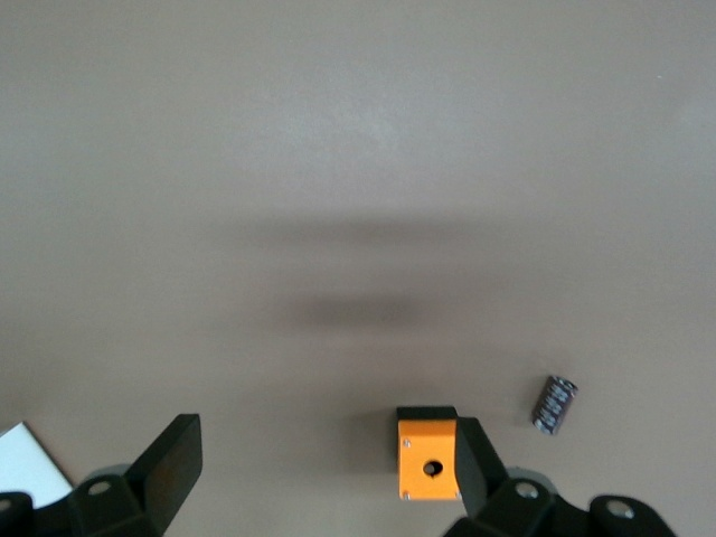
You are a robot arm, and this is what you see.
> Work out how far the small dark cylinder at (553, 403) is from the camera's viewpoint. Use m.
around 0.498 m
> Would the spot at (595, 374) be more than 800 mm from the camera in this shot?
no
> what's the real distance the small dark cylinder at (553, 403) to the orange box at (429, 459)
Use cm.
around 16.0 cm
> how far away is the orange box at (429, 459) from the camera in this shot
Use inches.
around 18.4 in
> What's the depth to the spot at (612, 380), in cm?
around 51.2 cm
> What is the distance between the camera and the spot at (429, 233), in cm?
around 47.2 cm
